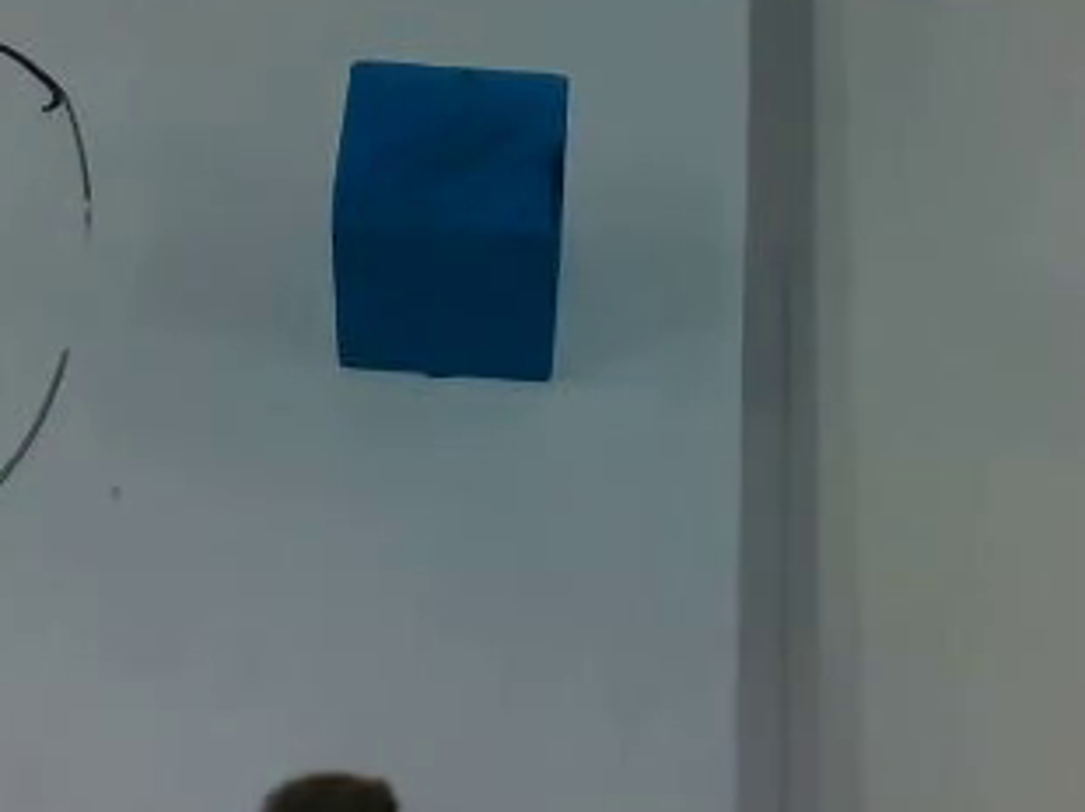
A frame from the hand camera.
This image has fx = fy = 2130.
Operator: how wide is the blue cube @ x=456, y=152, more than 3.2 centimeters? Return a boolean.
Robot: True
Operator: Give me the range from the camera to the blue cube @ x=456, y=152. In cm, please. Tell me briefly.
Robot: Roughly 45.5 centimeters.
